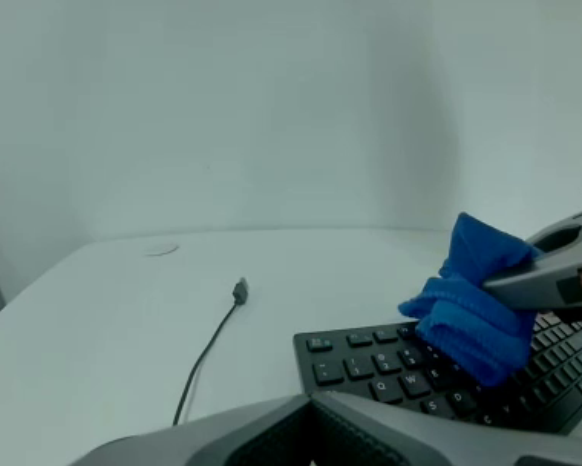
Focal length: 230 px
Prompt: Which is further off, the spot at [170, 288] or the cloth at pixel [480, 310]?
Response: spot at [170, 288]

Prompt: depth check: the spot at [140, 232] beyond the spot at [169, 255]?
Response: yes

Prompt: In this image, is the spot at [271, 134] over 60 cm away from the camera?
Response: no

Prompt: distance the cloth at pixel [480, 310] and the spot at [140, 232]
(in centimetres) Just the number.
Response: 51.9

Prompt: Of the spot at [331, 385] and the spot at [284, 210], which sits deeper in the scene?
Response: spot at [284, 210]

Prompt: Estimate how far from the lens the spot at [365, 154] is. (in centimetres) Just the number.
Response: 44.5

